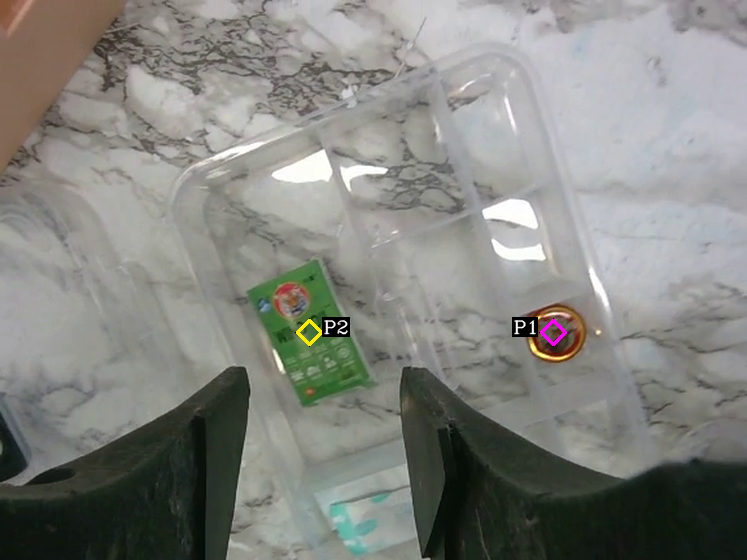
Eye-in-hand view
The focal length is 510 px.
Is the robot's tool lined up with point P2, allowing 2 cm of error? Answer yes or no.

no

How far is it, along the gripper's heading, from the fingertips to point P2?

approx. 5.0 cm

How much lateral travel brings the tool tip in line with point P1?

right: 9.7 cm

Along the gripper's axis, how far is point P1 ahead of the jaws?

approx. 5.2 cm

